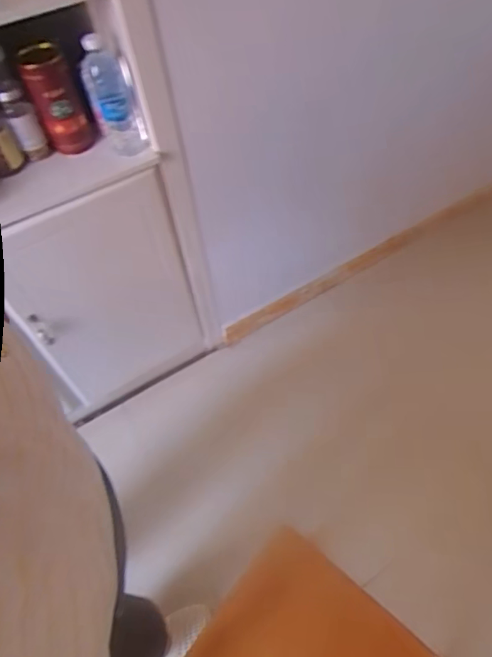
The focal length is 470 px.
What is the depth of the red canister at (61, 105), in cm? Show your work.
Edge pixels: (32, 44), (78, 154)
Physical size ≈ 22.9 cm
Apparent size = sqrt((78 - 32)^2 + (154 - 44)^2) = 119 px
Depth = focal length * physical size / apparent size = 470 * 22.9 / 119 = 90.4 cm
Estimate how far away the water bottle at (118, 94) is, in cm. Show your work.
Edge pixels: (89, 33), (134, 155)
Physical size ≈ 24.9 cm
Apparent size = sqrt((134 - 89)^2 + (155 - 33)^2) = 130 px
Depth = focal length * physical size / apparent size = 470 * 24.9 / 130 = 90.0 cm
